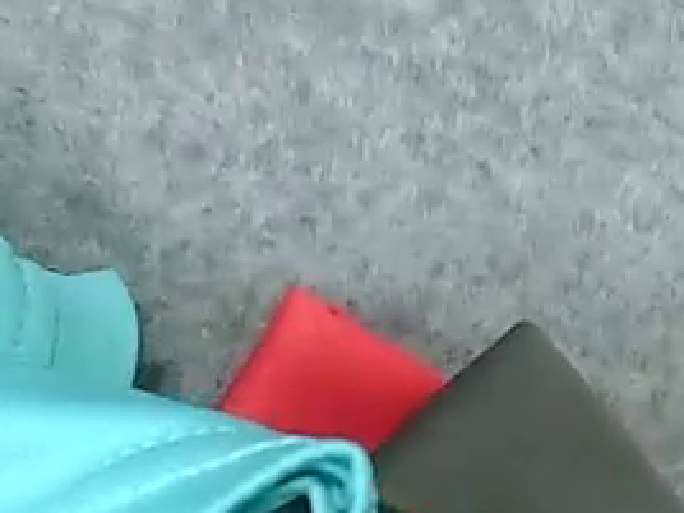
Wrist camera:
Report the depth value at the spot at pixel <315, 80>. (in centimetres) Depth: 24.1 cm.
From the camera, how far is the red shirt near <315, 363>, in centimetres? Approximately 23.6 cm.
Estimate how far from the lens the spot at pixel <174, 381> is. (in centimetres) Around 24.0 cm.
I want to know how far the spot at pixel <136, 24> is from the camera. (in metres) It's 0.239 m away.
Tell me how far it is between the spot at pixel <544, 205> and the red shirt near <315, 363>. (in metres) 0.059 m or so.
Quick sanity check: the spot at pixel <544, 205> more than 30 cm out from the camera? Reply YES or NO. NO
